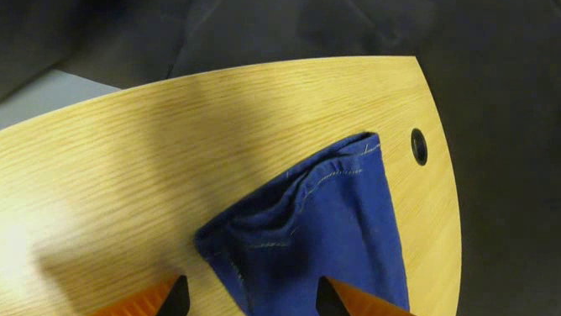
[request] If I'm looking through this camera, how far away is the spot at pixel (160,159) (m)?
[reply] 0.145
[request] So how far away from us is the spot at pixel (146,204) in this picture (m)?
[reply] 0.135
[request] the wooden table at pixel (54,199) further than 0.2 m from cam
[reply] no
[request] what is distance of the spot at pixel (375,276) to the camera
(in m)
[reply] 0.237
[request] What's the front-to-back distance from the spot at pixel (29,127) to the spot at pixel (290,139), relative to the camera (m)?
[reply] 0.108
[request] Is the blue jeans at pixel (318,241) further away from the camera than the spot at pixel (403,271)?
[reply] no
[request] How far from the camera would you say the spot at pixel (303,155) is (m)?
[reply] 0.211
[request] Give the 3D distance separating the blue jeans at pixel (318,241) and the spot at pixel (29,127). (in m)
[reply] 0.216
